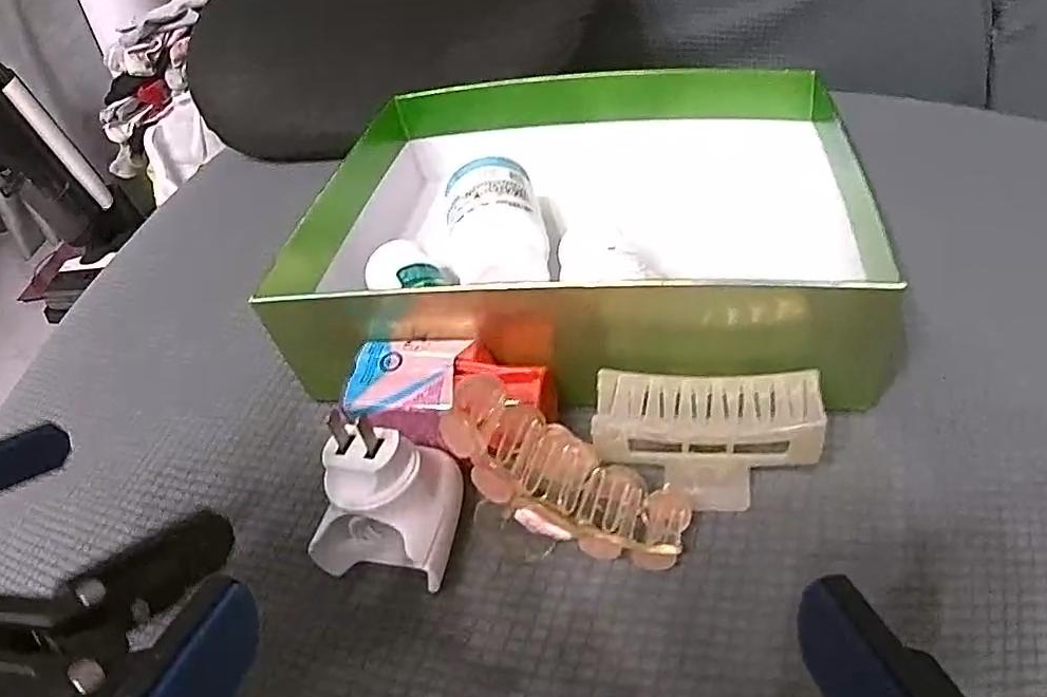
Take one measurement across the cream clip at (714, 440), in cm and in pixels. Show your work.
Physical span ~ 8.4 cm
Opposite edges: (591, 440), (825, 440)
Span in the image = 825 - 591 = 234 px
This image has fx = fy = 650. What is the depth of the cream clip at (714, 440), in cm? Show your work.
Depth = focal length * physical span / span in the image = 650 * 8.4 / 234 = 23.3 cm
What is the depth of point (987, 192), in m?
0.34
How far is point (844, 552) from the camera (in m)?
0.21
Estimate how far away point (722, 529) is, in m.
0.23
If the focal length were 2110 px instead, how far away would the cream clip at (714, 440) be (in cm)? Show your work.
Depth = focal length * physical span / span in the image = 2110 * 8.4 / 234 = 75.7 cm
